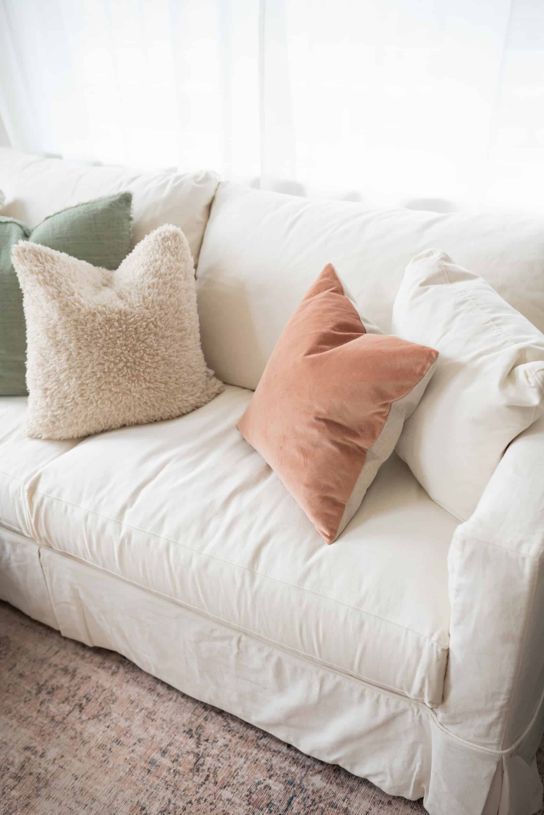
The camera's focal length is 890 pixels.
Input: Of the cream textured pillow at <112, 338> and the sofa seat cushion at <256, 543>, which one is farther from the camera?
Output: the cream textured pillow
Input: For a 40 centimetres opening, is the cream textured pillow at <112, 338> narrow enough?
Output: no
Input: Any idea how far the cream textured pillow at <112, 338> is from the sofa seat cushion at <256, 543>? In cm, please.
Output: 57.0 centimetres
